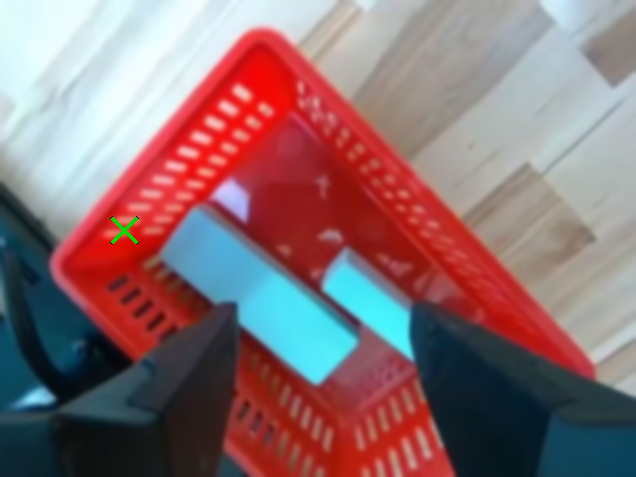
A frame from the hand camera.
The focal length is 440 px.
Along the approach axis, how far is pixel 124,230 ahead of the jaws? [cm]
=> ~6.2cm
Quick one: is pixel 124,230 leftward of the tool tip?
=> yes
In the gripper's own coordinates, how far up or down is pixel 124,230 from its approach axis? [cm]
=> up by 0.4cm
